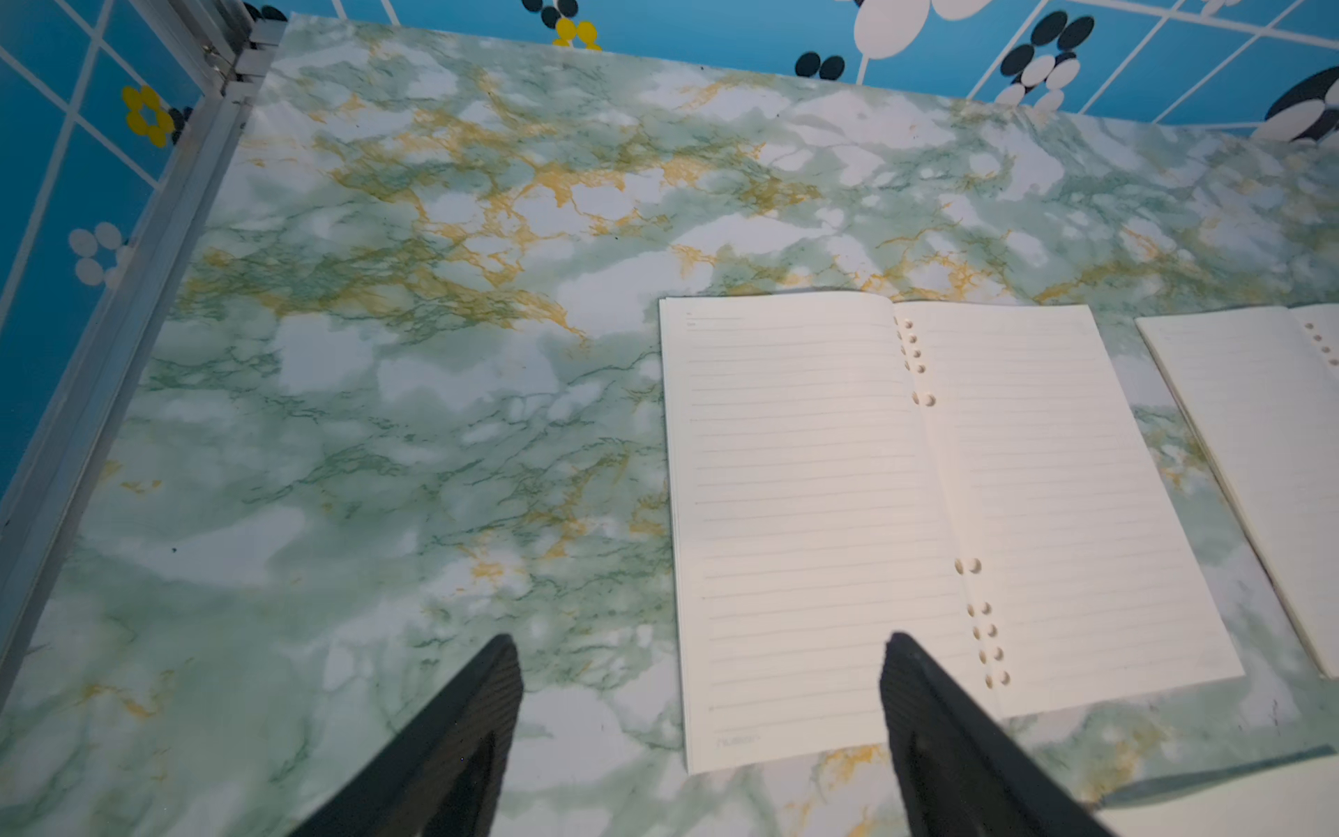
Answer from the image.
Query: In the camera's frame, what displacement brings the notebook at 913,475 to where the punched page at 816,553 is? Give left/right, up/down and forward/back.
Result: left 59 mm, then down 33 mm, then back 23 mm
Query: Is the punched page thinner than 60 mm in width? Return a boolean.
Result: false
